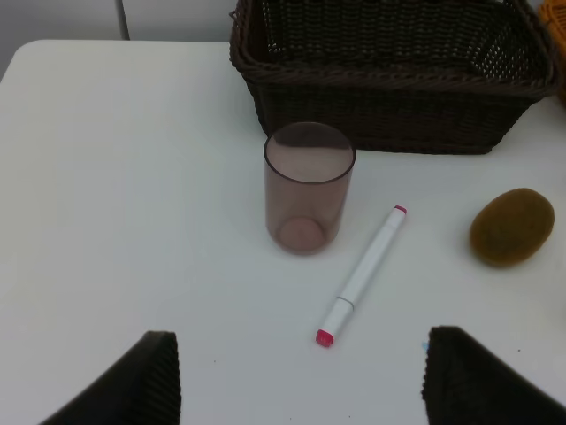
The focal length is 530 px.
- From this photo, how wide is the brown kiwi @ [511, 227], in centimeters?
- ~8 cm
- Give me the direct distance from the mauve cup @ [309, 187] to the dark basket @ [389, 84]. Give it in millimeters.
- ~147 mm
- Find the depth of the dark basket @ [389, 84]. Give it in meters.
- ~0.48 m
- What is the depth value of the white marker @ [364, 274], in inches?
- ~18 in
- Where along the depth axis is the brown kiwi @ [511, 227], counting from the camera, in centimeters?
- ~46 cm
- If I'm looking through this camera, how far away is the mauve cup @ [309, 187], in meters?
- ~0.40 m
